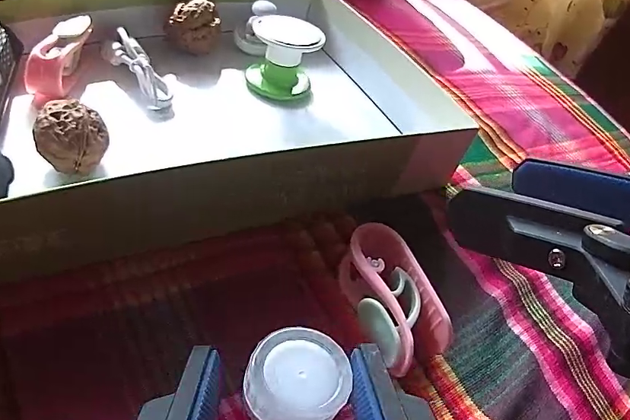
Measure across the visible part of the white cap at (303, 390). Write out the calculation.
Real size ≈ 2.8 cm
Edge pixels: (258, 345), (332, 419)
Size in the image = √((332 − 258)² + (419 − 345)²) = 105 px
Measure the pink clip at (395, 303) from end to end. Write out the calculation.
Real size ≈ 4.7 cm
Edge pixels: (353, 232), (427, 358)
Size in the image = √((427 − 353)² + (358 − 232)²) = 146 px
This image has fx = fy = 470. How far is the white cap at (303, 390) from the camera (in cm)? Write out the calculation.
Distance = focal length × real size ÷ size in the image = 470 × 2.8 ÷ 105 = 12.5 cm
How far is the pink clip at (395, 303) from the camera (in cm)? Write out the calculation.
Distance = focal length × real size ÷ size in the image = 470 × 4.7 ÷ 146 = 15.1 cm
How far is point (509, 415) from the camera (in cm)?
13.6
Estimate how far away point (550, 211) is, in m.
0.11
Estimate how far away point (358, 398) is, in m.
0.10
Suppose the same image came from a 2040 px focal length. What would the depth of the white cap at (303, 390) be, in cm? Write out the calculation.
Distance = focal length × real size ÷ size in the image = 2040 × 2.8 ÷ 105 = 54.4 cm
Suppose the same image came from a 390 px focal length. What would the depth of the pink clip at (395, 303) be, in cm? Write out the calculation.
Distance = focal length × real size ÷ size in the image = 390 × 4.7 ÷ 146 = 12.6 cm
